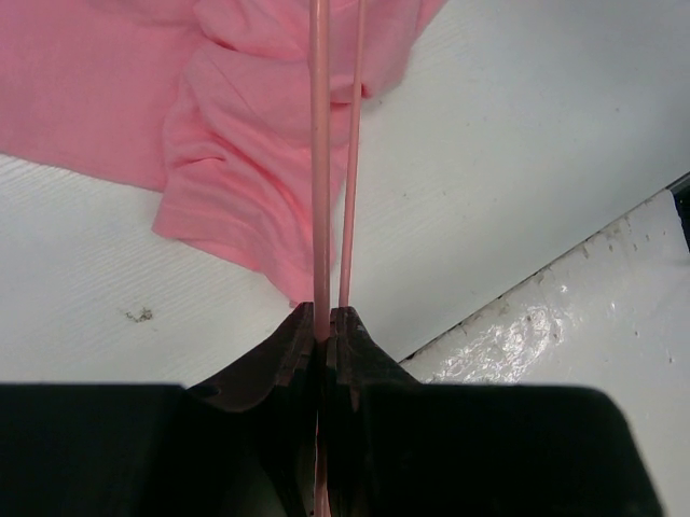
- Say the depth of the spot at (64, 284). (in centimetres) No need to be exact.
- Around 28 centimetres
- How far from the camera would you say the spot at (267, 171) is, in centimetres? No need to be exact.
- Around 29 centimetres
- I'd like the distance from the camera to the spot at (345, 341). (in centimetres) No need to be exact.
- Around 10 centimetres
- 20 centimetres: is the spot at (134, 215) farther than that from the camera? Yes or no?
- Yes
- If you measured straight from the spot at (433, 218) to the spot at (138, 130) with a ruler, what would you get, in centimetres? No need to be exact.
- Around 23 centimetres
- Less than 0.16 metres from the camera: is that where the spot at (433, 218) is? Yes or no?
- No
